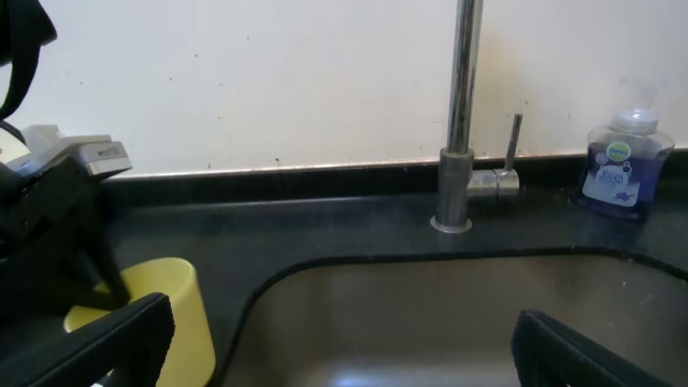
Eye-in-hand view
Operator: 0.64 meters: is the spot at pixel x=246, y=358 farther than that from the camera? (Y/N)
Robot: N.
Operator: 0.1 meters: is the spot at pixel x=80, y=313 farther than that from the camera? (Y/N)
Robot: Y.
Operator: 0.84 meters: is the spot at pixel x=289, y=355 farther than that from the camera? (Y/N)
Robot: N.
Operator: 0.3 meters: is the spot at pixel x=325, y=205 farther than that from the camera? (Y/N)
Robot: Y.
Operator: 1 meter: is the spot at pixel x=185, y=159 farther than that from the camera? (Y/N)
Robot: N.
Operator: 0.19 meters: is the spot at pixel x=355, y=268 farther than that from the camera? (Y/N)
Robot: Y.
